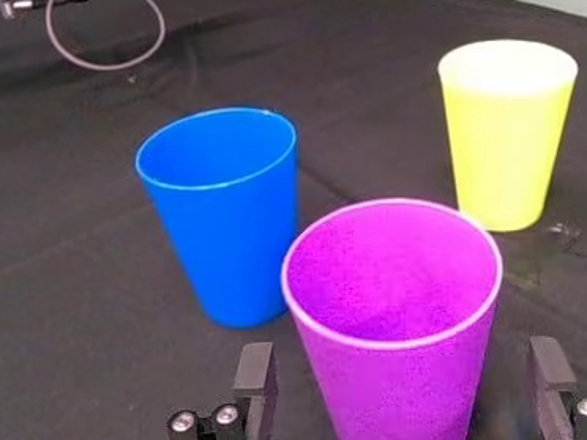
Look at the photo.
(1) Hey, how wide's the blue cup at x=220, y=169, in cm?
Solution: 5.4 cm
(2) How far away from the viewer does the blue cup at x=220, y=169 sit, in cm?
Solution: 28.5 cm
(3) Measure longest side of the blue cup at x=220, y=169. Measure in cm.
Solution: 9.3 cm
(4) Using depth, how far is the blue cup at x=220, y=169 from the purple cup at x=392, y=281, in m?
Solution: 0.107 m
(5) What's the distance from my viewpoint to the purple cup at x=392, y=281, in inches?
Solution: 8.7 in
